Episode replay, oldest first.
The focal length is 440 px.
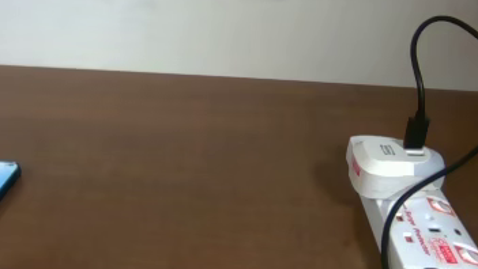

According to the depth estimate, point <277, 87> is 61 cm from the camera.
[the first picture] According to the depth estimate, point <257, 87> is 60 cm from the camera.
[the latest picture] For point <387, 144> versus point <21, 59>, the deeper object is point <21, 59>.
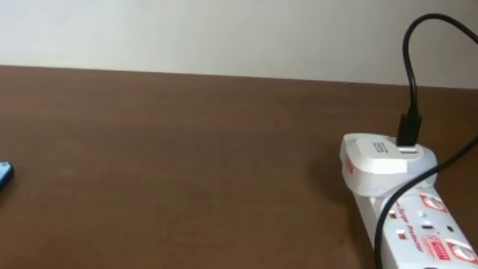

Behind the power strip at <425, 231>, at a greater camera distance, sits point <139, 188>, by 5 cm.
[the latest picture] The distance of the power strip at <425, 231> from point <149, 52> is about 42 cm.
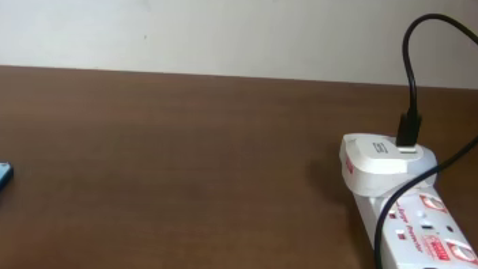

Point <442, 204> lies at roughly 38 cm from the camera.
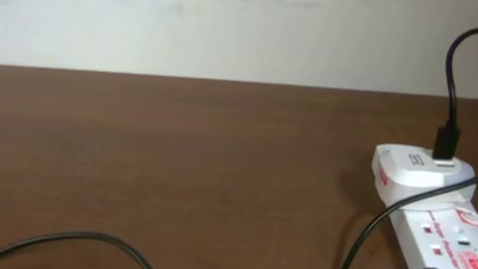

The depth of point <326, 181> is 43 cm.
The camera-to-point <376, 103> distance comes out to 60 cm.
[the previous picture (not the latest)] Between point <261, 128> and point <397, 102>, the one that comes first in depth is point <261, 128>.
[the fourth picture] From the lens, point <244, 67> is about 62 cm away.
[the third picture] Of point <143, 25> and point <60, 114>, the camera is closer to point <60, 114>.
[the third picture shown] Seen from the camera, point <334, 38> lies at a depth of 61 cm.
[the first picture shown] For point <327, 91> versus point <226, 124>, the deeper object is point <327, 91>.
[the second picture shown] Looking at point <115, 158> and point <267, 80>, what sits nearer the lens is point <115, 158>.
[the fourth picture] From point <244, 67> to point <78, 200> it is 32 cm.
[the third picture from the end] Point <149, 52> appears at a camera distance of 60 cm.
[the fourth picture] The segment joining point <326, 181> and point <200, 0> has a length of 29 cm.
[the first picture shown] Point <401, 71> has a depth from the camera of 63 cm.
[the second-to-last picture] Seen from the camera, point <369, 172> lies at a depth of 36 cm.
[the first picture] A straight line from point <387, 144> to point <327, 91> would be 25 cm long.
